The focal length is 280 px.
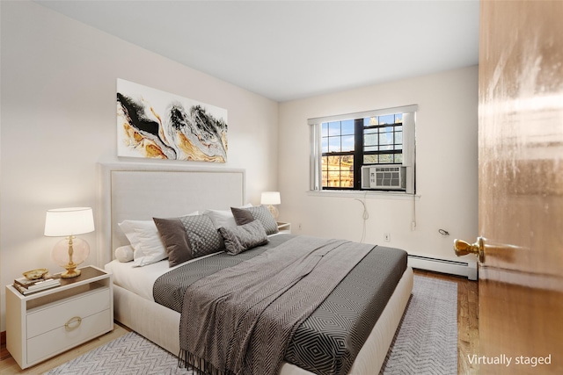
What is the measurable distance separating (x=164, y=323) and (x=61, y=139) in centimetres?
175

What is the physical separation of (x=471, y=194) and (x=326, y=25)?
103 inches

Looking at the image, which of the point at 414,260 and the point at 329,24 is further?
the point at 414,260

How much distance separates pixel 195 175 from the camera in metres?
3.34

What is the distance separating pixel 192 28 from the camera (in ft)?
8.36

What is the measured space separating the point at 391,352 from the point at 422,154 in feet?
8.58

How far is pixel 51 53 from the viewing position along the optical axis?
2262 millimetres

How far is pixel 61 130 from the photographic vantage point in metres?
2.34

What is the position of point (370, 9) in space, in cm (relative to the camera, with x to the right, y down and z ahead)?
(72, -144, 224)

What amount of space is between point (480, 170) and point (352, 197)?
11.5 ft

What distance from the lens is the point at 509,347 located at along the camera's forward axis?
415 millimetres

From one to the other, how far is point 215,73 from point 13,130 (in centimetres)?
216

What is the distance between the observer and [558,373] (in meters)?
0.23

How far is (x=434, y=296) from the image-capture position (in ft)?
9.40

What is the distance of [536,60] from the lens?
0.28m

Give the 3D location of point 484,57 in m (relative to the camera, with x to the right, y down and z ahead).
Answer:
(0.52, -0.33, 0.71)

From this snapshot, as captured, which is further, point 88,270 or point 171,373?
point 88,270

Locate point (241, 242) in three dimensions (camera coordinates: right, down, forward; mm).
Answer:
(-389, 538, 2699)

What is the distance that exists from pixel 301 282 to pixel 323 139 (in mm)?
3166

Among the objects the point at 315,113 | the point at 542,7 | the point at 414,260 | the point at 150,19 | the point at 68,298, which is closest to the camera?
the point at 542,7

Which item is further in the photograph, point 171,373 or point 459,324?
point 459,324

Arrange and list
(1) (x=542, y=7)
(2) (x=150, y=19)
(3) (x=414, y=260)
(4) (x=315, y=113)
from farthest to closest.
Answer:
(4) (x=315, y=113) > (3) (x=414, y=260) > (2) (x=150, y=19) > (1) (x=542, y=7)

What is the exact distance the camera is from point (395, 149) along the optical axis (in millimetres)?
4035
